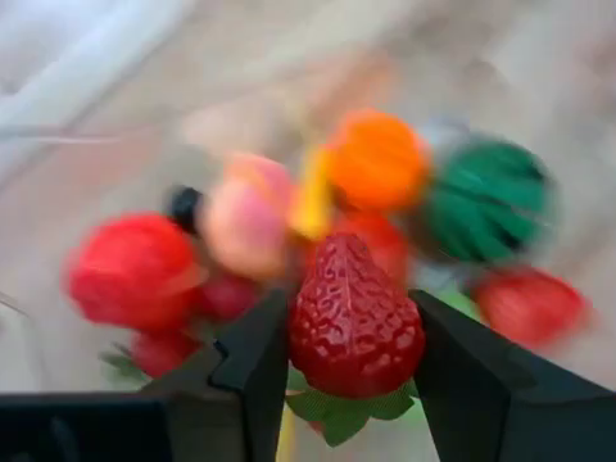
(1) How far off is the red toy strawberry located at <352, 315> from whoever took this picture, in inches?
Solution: about 3.3 inches
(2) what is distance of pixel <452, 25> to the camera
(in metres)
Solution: about 0.258 metres
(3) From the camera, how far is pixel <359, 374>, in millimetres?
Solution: about 82 millimetres
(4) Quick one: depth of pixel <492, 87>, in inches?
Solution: about 9.9 inches
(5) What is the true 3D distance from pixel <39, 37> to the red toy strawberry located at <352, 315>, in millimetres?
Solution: about 288 millimetres
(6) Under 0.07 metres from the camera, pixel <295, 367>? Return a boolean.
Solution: false
